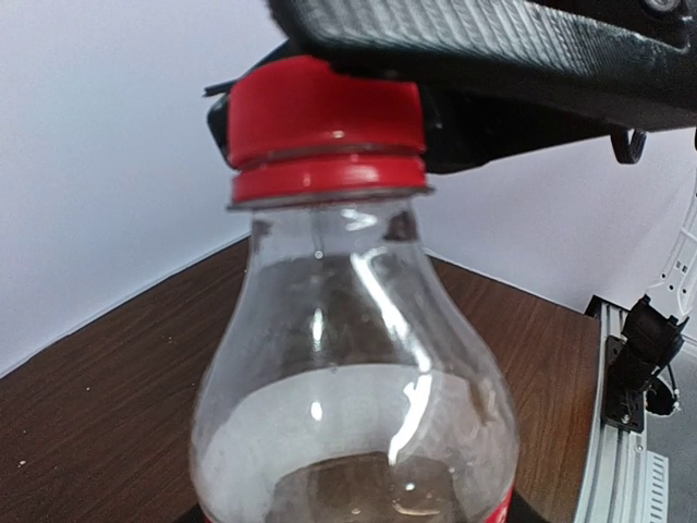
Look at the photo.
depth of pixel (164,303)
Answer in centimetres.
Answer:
54.2 centimetres.
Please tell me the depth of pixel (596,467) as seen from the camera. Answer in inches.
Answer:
12.9 inches.
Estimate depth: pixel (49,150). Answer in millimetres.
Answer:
371 millimetres.
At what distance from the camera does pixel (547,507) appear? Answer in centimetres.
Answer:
29.5 centimetres.
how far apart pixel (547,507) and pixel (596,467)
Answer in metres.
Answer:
0.090 metres.
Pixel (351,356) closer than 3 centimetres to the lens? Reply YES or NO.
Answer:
NO.
